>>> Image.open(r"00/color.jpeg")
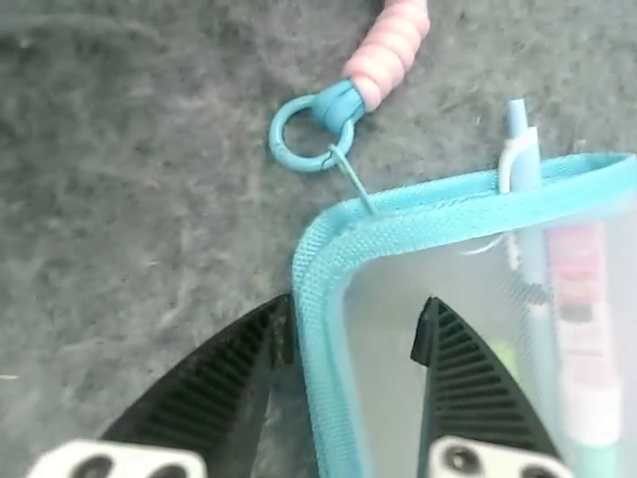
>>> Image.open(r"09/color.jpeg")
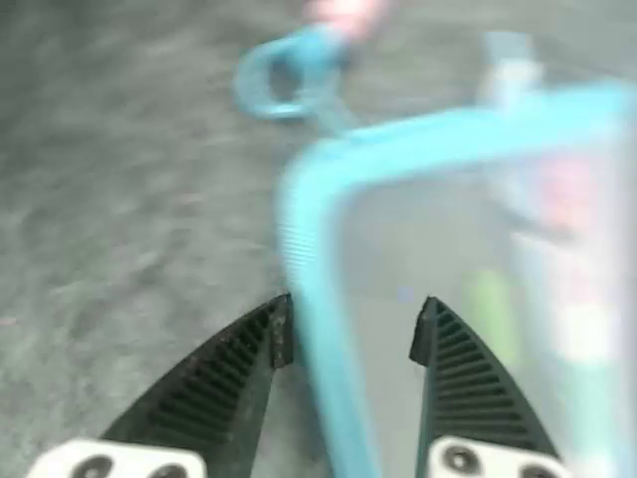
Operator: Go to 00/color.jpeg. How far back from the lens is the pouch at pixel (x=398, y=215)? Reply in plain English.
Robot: I'd say 5.1 inches.
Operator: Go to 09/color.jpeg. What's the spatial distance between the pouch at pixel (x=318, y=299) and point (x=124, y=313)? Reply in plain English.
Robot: I'd say 2.4 inches.
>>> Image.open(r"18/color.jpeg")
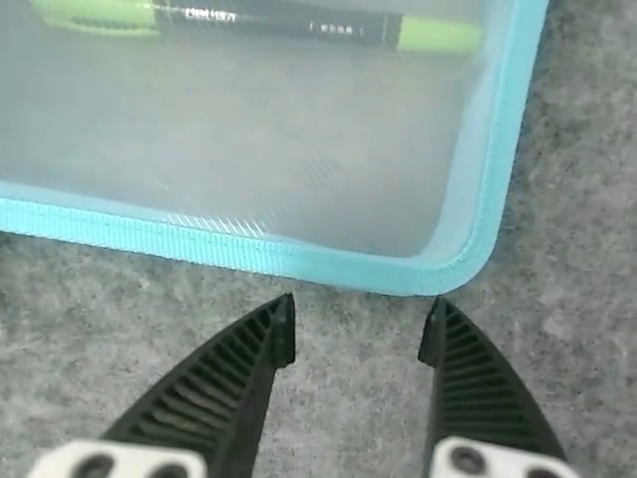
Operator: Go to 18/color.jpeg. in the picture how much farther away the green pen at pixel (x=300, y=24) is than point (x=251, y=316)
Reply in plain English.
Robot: Just about 1.7 inches.
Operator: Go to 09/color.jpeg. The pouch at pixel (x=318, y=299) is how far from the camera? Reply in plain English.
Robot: I'd say 6.2 inches.
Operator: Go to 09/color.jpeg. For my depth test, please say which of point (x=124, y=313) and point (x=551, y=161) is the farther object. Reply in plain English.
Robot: Point (x=551, y=161) lies farther out.
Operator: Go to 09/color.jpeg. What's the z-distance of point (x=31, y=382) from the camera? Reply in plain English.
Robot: About 5.0 inches.
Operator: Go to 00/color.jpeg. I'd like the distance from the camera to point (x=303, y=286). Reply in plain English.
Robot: About 5.0 inches from the camera.
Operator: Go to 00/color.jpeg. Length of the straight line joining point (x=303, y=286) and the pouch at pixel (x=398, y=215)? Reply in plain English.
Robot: Around 1.4 inches, point to point.
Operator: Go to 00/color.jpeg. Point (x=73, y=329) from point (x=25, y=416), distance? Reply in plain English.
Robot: Straight line: 1.0 inches.
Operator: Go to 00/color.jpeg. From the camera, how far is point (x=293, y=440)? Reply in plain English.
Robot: I'd say 5.6 inches.
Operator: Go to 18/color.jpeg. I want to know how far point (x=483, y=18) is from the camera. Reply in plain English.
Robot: Somewhere near 6.1 inches.
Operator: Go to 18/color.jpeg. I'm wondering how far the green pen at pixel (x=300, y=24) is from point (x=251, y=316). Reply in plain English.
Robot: I'd say 4.1 inches.
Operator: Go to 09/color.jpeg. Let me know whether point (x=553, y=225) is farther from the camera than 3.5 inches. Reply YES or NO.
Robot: YES.
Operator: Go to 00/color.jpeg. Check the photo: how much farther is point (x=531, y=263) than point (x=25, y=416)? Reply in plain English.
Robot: Roughly 2.0 inches.
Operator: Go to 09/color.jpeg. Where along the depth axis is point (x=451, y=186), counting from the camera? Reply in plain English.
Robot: I'd estimate 6.8 inches.
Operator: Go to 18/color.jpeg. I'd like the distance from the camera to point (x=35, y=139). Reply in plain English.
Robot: I'd estimate 6.2 inches.
